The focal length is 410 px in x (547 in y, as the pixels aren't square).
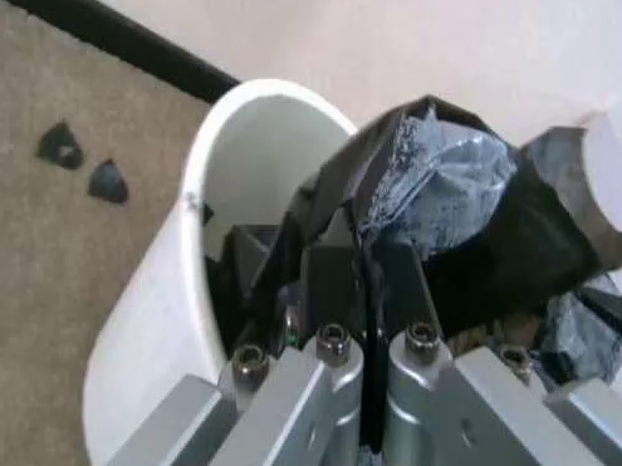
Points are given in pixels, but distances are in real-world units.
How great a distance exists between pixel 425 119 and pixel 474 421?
7.3cm

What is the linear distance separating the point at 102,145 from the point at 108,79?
0.267 ft

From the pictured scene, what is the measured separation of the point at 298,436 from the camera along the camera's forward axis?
0.233 ft

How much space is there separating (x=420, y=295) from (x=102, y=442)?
33.5 centimetres

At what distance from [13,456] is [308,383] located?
1.249ft

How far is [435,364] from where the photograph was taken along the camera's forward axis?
8.7 centimetres

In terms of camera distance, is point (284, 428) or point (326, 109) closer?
point (284, 428)

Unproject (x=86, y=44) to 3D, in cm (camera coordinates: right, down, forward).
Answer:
(-29.1, -18.3, 52.6)

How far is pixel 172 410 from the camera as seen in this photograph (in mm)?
75

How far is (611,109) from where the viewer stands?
921mm

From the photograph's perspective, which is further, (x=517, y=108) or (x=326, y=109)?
(x=517, y=108)

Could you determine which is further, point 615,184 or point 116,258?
point 615,184

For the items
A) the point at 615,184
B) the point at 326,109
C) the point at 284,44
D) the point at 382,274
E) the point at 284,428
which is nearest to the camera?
the point at 284,428

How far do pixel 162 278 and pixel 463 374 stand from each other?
0.20 m

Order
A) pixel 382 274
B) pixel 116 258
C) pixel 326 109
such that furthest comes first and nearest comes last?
pixel 116 258, pixel 326 109, pixel 382 274

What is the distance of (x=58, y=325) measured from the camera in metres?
0.40

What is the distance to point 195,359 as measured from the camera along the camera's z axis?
8.30 inches

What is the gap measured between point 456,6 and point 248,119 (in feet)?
1.52

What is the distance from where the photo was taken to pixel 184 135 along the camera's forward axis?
1.930 ft

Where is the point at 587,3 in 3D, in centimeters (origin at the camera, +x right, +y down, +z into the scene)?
(46.7, -29.1, 67.3)

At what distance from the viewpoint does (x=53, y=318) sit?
1.296ft

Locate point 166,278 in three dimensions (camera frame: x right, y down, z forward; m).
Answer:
(-0.083, 0.020, 0.233)

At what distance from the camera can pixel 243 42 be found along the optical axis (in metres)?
0.59
